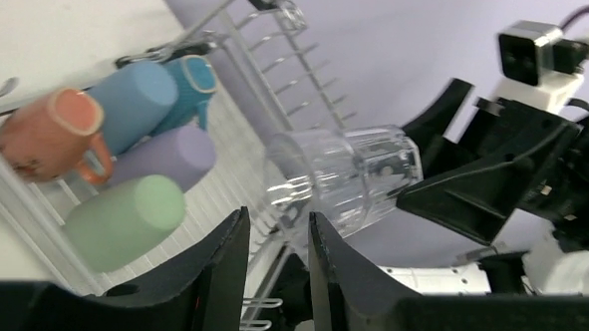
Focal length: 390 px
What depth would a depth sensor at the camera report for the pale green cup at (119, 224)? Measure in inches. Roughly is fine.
I'd say 13 inches.
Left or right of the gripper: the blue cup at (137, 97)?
From what I can see, left.
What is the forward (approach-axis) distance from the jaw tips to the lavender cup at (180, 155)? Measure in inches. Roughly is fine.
7 inches or so.
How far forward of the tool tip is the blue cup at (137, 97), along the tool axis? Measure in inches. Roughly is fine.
That'd be 9 inches.
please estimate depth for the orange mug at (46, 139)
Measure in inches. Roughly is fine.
13 inches from the camera.
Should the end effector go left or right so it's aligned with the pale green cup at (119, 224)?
Going by the photo, left.
